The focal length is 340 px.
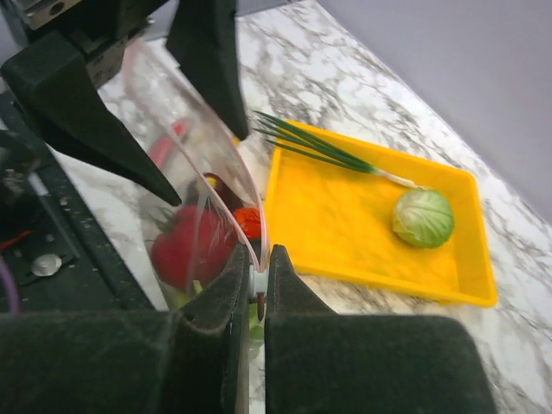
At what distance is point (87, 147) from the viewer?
14.6cm

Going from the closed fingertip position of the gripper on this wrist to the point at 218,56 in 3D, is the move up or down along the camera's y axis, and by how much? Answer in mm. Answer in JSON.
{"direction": "up", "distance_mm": 101}

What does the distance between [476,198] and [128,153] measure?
602mm

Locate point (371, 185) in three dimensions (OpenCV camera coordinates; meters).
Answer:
(0.170, -0.044, 0.620)

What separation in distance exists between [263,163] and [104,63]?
423 millimetres

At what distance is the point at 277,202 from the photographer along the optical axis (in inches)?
21.83

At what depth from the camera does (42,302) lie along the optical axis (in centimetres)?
40.8

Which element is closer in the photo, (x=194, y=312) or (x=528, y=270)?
(x=194, y=312)

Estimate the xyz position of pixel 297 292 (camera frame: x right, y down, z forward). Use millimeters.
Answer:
(5, 23, 92)

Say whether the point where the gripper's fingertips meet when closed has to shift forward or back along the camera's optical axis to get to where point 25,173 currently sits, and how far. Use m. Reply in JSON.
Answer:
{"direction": "forward", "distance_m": 0.221}

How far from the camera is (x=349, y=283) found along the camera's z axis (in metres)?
0.525

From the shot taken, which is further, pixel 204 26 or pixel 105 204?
pixel 105 204

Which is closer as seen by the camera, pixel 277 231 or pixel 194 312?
pixel 194 312

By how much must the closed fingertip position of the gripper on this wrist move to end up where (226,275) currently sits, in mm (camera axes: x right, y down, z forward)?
(-10, 1, -42)

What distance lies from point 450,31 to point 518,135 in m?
0.251

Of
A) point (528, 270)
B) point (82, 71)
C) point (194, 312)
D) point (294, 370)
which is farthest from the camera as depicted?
point (528, 270)

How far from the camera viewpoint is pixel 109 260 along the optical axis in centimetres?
45.4

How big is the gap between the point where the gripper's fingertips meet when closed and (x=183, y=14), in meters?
0.133

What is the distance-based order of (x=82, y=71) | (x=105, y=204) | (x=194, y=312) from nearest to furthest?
(x=194, y=312) → (x=82, y=71) → (x=105, y=204)

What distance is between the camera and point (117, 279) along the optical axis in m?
0.446

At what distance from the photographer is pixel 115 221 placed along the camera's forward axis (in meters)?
0.478

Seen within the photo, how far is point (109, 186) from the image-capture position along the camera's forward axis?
49.9 centimetres

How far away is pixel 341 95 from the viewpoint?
720mm

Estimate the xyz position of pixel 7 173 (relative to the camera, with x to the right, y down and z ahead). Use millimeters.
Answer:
(-282, -36, 348)

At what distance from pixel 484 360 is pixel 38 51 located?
0.642 metres

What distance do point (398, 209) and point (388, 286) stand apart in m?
0.134

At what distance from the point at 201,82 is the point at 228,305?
164 mm
